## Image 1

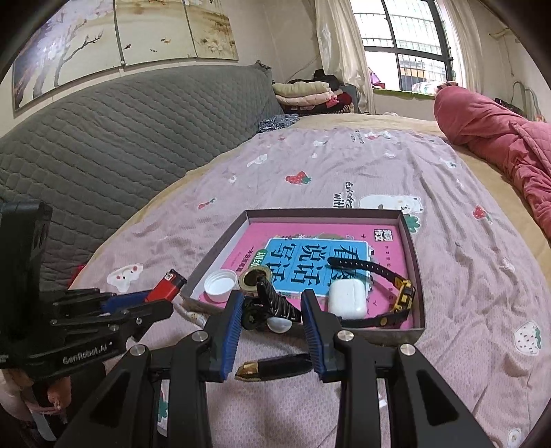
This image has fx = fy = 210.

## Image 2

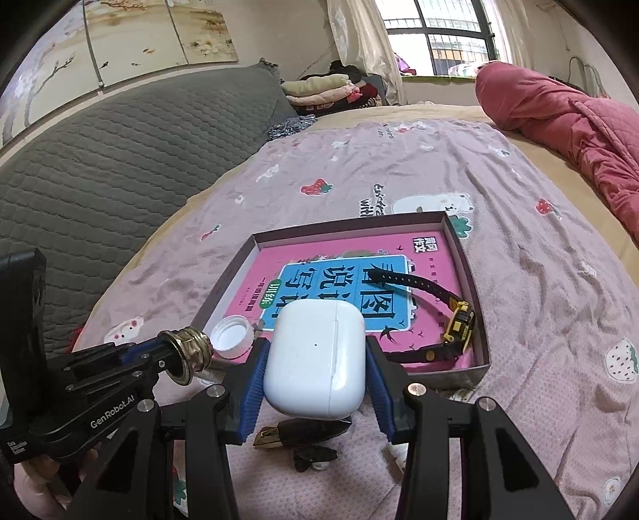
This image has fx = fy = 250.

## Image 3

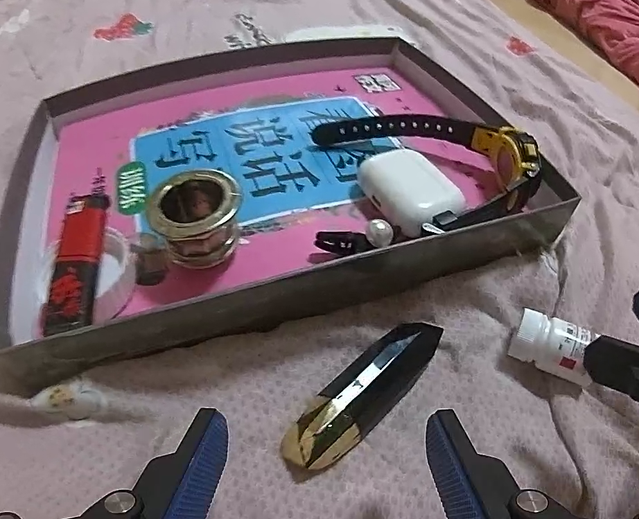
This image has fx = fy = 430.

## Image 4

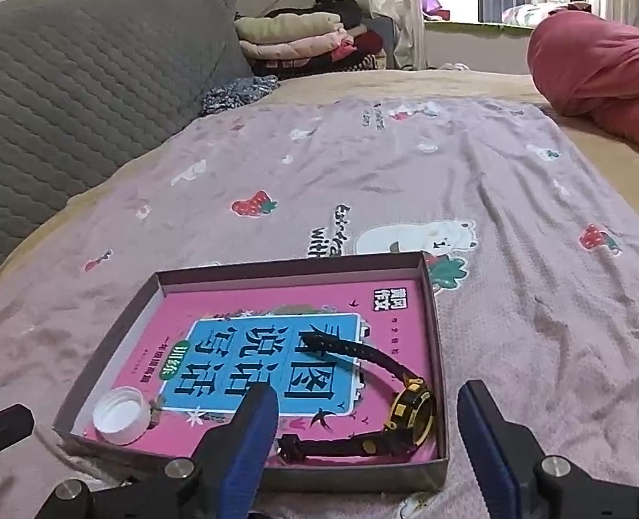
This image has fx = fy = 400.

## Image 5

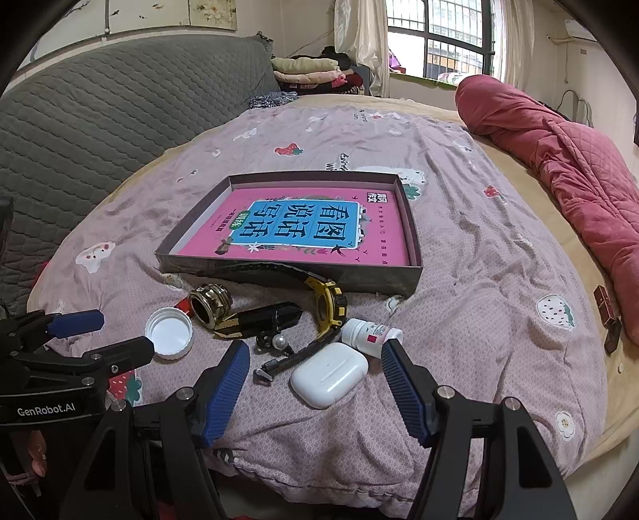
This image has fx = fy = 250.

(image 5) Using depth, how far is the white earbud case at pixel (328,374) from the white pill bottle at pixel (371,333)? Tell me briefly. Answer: They're about 45 mm apart.
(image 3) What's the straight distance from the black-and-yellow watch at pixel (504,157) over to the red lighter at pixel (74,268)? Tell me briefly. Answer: Around 231 mm.
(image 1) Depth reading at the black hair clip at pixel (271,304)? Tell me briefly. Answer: 103 mm.
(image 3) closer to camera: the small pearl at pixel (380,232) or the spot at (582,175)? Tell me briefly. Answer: Should be the small pearl at pixel (380,232).
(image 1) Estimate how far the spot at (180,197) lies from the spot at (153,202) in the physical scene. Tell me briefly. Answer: Somewhere around 170 mm.
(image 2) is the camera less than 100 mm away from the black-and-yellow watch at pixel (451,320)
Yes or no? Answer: No
